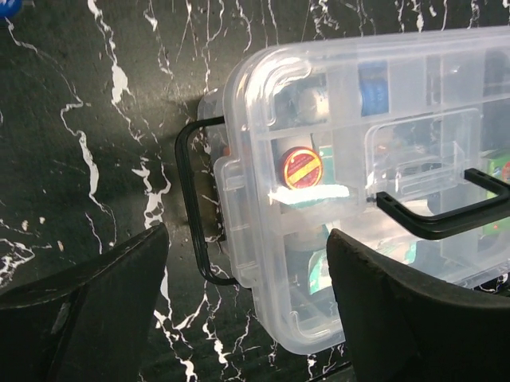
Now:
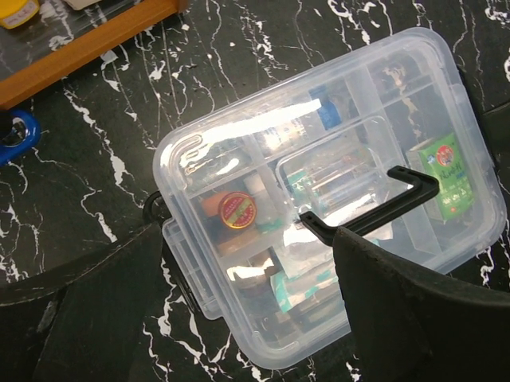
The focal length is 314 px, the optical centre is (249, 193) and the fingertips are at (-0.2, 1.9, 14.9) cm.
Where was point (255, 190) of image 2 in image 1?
[329, 152]
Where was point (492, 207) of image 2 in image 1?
out of view
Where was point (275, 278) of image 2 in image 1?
[317, 255]
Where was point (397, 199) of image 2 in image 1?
[486, 204]
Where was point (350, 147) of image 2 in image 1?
[439, 134]
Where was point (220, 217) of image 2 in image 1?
[283, 172]
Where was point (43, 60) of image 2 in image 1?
out of view
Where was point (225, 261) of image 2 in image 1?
[285, 226]
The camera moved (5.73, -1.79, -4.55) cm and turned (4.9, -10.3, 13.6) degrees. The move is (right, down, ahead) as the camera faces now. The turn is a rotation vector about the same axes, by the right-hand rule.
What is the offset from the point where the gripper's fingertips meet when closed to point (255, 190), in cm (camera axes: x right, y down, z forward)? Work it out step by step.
Same point in image 1: (329, 152)
Lens distortion: small
Without the rotation = (329, 152) rotated by (-4.9, 10.3, -13.6) degrees = (381, 152)
Parallax in x = 381 - 255 = 126 px
Pixels from centre = 381 - 249 = 132 px
Depth = (focal length · move right - pixels from centre · move ahead) / parallax = (314 · 5.73 - 132 · (-4.55)) / 126 = (1799.22 - (-600.6)) / 126 = 2399.82 / 126 = 19.0 cm
Right of the camera = (x - centre x) · depth / focal length = (255 - 249) · 19.0 / 314 = 0.4 cm
Down from the camera = (y - centre y) · depth / focal length = (190 - 193) · 19.0 / 314 = -0.2 cm
From the fingertips = (right, down, depth) - fingertips = (0.4, -0.2, 19.0) - (-0.2, 1.9, 14.9) = (0.6, -2.1, 4.1) cm
If I closed now, would that point be between the fingertips? no
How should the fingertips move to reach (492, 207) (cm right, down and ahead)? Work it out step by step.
Same point in image 1: out of view, so can't triangulate
Depth ≈ 23.1 cm
Right of the camera ≈ 18.2 cm
Down from the camera ≈ 1.1 cm
From the fingertips = (right, down, depth) - fingertips = (18.2, 1.1, 23.1) - (-0.2, 1.9, 14.9) = (18.4, -0.8, 8.2) cm
If I closed now, would that point be between the fingertips? no
